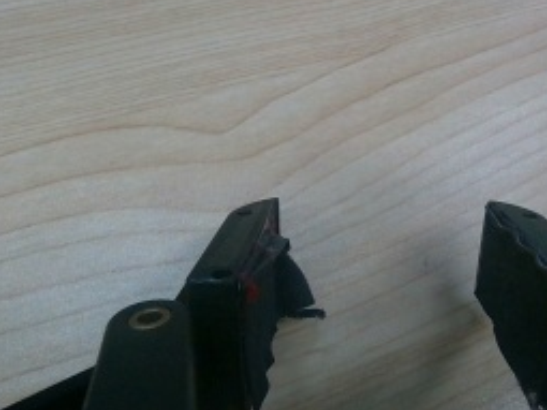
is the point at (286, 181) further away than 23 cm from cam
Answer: no
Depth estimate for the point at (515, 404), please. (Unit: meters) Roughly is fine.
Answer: 0.10
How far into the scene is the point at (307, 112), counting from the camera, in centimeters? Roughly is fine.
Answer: 14
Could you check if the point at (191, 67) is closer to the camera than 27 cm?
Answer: yes
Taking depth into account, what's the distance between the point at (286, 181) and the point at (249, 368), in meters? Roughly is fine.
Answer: 0.06
